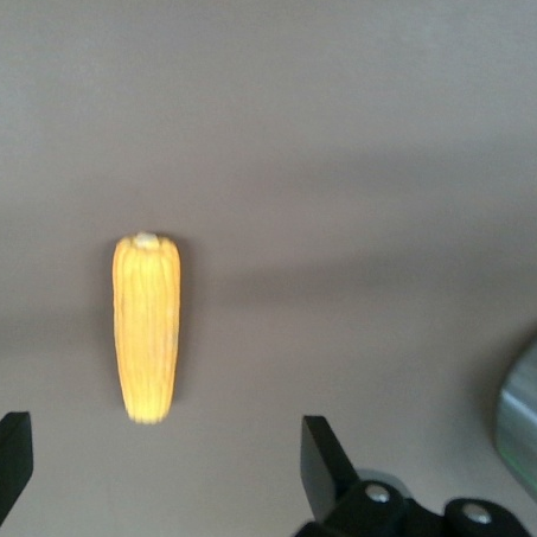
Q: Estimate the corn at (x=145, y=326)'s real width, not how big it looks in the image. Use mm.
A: roughly 50 millimetres
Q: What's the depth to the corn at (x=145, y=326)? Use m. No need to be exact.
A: roughly 0.34 metres
